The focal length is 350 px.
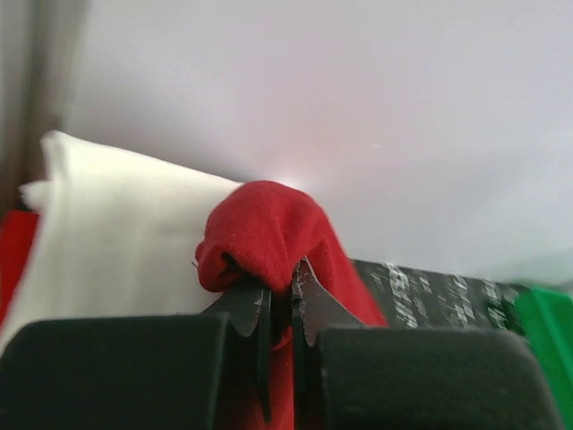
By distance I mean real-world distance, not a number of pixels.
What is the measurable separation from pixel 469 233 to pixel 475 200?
12.2cm

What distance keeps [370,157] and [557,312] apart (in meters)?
0.980

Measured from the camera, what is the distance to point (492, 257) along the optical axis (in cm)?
66.0

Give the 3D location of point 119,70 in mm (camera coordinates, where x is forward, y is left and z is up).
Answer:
(206, 100, 88)

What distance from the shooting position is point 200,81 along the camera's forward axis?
219 mm

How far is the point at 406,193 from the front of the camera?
0.384m

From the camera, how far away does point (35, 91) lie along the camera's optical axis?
0.671ft

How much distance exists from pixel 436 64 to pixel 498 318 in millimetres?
754

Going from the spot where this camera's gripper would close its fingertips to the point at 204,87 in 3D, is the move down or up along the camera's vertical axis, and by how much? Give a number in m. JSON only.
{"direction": "up", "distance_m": 0.104}

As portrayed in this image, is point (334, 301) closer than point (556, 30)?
Yes

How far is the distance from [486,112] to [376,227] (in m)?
0.216

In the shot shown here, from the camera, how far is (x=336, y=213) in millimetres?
414

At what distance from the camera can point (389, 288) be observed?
23.87 inches

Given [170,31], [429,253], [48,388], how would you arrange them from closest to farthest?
[48,388]
[170,31]
[429,253]

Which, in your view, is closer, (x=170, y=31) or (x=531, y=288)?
(x=170, y=31)

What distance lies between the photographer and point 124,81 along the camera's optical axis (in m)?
0.213

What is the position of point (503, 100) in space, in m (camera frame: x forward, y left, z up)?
(0.263, -0.164, 0.089)

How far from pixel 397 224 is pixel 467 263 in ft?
1.030

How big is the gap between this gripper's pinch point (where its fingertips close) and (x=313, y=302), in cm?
5.7

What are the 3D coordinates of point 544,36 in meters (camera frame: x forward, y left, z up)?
(0.214, -0.159, 0.113)

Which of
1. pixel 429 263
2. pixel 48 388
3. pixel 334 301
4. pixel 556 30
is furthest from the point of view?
pixel 429 263

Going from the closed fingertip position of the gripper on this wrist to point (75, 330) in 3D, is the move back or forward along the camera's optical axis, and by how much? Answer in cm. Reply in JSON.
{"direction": "back", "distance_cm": 11.6}

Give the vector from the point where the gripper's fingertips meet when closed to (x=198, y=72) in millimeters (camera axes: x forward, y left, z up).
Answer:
(64, 53, 109)

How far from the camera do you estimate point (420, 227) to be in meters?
0.479

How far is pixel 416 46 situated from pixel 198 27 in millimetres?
129

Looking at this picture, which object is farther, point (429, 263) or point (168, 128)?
point (429, 263)

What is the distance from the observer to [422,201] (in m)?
0.406
